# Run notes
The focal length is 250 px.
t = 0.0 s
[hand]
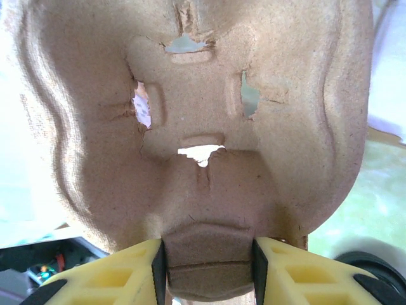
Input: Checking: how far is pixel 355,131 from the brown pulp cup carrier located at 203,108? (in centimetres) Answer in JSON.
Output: {"estimate_cm": 5.6}
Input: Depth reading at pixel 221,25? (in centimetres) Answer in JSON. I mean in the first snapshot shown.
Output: {"estimate_cm": 8.4}
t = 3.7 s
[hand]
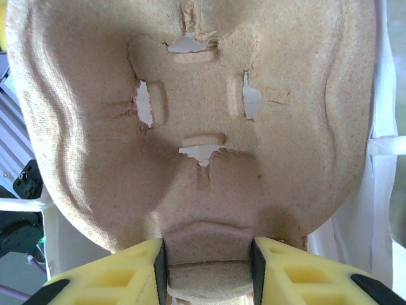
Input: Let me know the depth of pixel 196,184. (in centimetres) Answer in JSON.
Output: {"estimate_cm": 9.8}
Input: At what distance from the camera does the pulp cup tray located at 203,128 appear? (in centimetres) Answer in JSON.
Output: {"estimate_cm": 10.8}
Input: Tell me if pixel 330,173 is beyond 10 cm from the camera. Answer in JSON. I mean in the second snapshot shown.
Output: {"estimate": false}
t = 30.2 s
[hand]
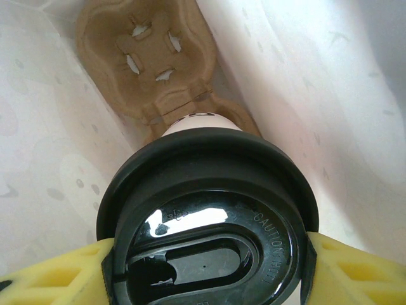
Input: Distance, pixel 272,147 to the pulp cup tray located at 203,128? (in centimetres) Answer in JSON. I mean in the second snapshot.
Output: {"estimate_cm": 3.0}
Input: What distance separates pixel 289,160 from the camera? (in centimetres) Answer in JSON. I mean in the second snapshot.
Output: {"estimate_cm": 9.5}
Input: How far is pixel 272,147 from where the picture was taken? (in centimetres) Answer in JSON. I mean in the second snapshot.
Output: {"estimate_cm": 10.0}
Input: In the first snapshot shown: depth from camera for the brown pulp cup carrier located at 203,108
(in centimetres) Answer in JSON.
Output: {"estimate_cm": 10.3}
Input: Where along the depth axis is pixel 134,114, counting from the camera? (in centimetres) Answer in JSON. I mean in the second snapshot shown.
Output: {"estimate_cm": 10.1}
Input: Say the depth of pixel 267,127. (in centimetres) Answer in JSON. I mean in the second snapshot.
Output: {"estimate_cm": 9.9}
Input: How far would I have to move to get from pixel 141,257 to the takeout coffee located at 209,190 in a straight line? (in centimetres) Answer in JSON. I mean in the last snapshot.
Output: {"estimate_cm": 3.2}
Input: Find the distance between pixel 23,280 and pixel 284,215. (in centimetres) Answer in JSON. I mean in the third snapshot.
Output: {"estimate_cm": 7.6}
